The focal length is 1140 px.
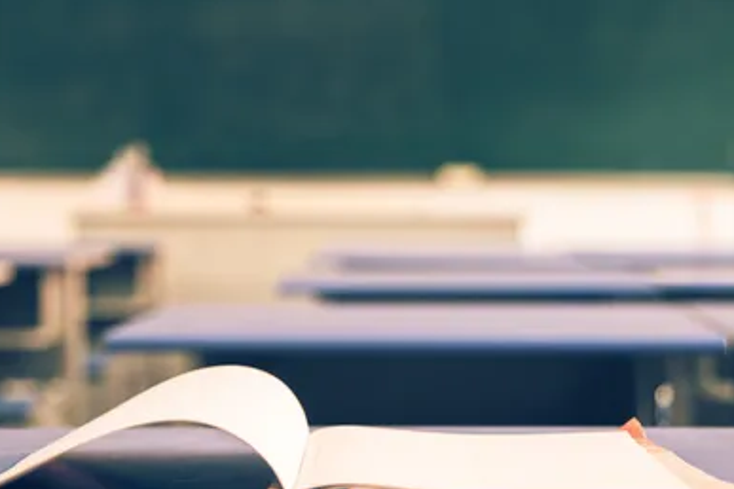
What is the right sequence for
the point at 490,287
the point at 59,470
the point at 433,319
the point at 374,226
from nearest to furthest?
the point at 59,470
the point at 433,319
the point at 490,287
the point at 374,226

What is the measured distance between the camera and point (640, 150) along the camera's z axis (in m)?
5.55

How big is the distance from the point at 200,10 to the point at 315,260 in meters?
2.87

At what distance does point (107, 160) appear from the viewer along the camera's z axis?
5618mm

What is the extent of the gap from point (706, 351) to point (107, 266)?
3.45m

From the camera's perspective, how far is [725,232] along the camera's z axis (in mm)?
5544

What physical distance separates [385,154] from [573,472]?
16.1ft

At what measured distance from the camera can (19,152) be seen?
5636mm

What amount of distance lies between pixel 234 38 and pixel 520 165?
1.54 metres

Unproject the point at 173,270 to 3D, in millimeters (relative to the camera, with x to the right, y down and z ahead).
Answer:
(-838, 111, 4947)

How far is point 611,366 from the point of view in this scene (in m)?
1.80

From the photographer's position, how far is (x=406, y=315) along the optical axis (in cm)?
180

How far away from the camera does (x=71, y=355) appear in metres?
3.56

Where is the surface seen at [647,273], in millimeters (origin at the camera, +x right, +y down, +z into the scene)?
(628, 66, 2557)

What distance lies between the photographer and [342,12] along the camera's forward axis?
5.59 m

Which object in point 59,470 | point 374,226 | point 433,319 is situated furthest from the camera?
point 374,226

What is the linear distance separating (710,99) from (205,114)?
2460 millimetres

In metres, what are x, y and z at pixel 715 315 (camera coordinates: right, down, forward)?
(0.54, 0.11, 1.77)

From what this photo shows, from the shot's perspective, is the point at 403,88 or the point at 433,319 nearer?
the point at 433,319

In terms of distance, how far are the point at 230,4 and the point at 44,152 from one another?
46.2 inches

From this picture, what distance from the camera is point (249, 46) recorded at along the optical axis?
5.62 meters

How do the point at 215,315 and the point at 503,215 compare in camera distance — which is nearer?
the point at 215,315

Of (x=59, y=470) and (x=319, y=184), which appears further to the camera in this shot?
(x=319, y=184)
